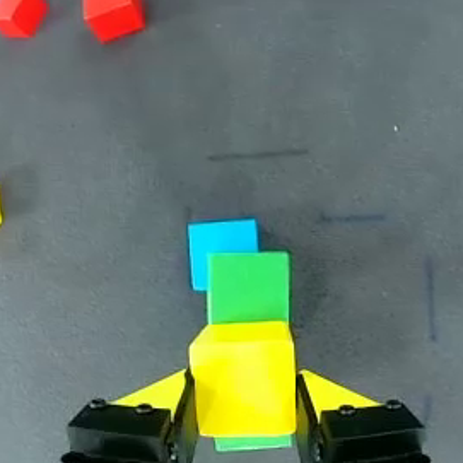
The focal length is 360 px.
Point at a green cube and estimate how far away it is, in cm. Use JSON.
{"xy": [250, 282], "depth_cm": 12.8}
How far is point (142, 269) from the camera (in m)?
0.187
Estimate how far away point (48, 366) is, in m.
0.187
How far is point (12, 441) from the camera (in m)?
0.186
